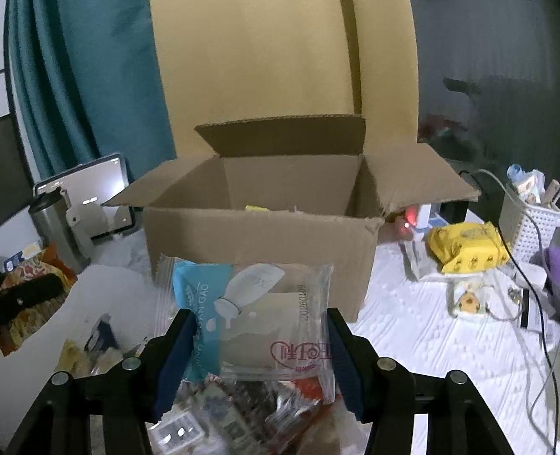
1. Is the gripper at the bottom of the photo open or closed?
The gripper is closed around a plastic packet.
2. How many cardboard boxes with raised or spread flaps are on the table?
One
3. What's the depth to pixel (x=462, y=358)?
about 0.208 m
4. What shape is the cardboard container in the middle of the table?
It is a rectangular box.
